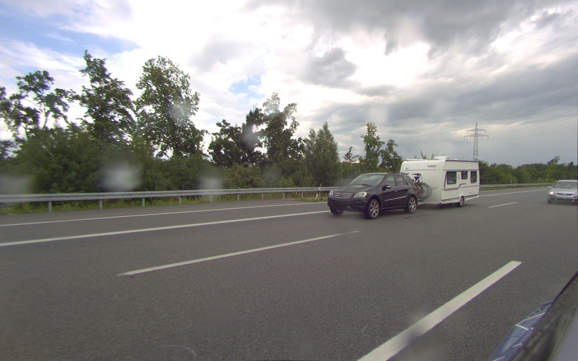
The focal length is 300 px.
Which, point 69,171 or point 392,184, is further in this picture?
point 69,171

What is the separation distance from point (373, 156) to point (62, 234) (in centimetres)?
4510

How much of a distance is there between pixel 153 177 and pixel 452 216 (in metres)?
15.6

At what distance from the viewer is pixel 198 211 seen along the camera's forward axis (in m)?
12.9

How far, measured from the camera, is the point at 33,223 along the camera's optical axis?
32.0ft

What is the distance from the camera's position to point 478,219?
1060 cm

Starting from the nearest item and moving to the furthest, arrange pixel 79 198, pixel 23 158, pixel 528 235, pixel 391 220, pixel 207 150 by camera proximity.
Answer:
pixel 528 235, pixel 391 220, pixel 79 198, pixel 23 158, pixel 207 150

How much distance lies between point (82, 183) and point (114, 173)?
5.36 feet

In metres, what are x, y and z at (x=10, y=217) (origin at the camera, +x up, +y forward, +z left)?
(-1.46, 11.30, 10.40)

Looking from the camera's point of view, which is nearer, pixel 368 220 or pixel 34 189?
pixel 368 220

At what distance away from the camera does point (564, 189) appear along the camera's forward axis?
18.1m

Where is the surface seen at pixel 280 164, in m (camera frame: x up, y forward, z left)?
(1.19, 29.98, 0.49)

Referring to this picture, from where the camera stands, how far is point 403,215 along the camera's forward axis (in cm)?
1154

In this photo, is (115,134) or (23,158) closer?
(23,158)

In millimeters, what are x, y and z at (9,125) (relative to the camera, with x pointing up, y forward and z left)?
(4222, 25585, 23589)

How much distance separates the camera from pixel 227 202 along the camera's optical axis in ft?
58.4

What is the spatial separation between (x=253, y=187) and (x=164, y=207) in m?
9.09

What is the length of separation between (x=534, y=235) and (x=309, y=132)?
22752 mm

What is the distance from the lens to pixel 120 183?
17951 millimetres

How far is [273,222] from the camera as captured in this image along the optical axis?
9593 millimetres

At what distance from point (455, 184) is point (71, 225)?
16589 mm

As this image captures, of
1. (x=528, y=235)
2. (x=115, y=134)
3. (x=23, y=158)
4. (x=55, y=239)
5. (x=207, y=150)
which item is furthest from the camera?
(x=207, y=150)

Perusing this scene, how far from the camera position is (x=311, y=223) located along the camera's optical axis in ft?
31.3
